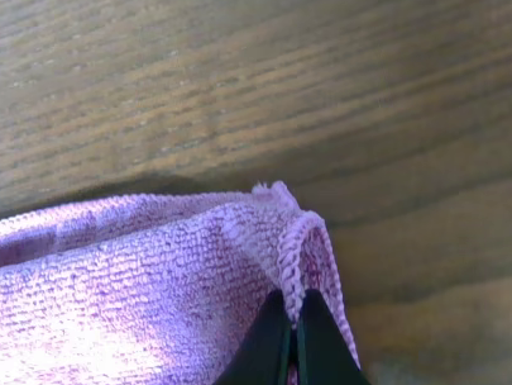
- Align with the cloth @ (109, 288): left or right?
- Left.
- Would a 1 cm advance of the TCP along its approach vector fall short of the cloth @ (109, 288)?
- Yes.
